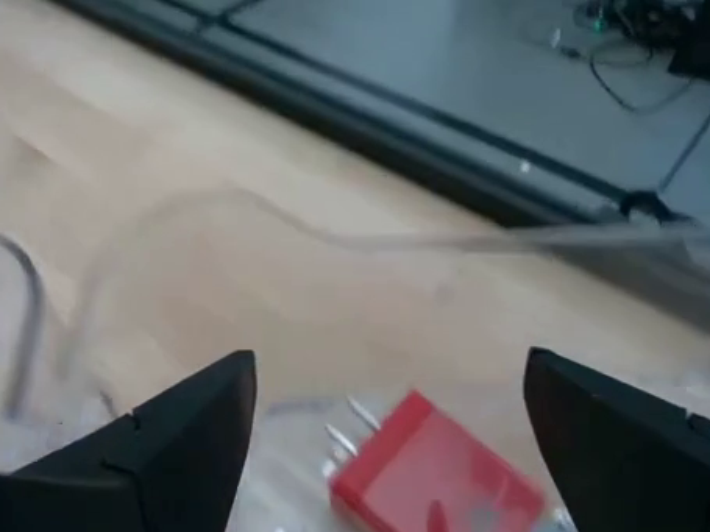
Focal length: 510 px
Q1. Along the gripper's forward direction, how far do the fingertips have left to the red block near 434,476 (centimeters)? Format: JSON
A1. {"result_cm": 3.2}

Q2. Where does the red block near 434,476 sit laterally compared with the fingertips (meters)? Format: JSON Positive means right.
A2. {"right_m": 0.020}

